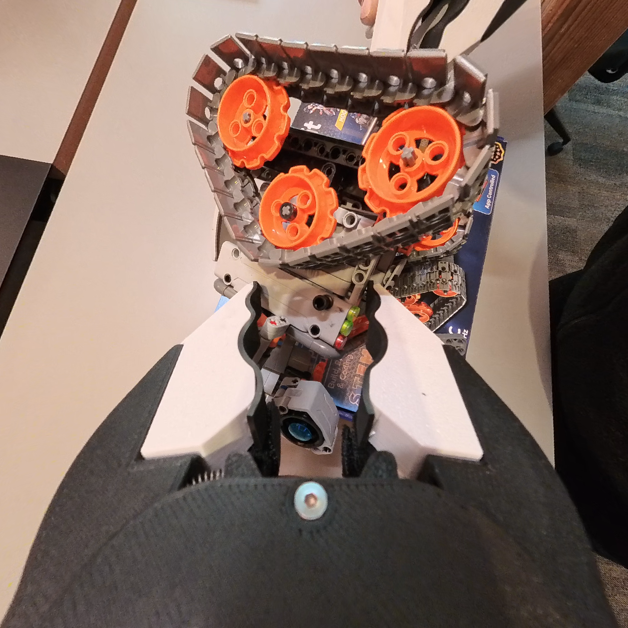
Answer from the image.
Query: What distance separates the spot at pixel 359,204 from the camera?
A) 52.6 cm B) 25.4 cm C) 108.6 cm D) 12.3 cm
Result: D) 12.3 cm
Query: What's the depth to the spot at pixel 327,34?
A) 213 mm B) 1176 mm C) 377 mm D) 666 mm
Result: C) 377 mm
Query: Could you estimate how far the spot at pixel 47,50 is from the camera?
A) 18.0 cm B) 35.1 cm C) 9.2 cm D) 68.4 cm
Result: B) 35.1 cm
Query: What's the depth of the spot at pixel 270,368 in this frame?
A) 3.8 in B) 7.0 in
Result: B) 7.0 in
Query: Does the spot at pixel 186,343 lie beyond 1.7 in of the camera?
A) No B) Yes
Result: B) Yes
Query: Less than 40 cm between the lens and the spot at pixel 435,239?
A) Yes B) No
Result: A) Yes
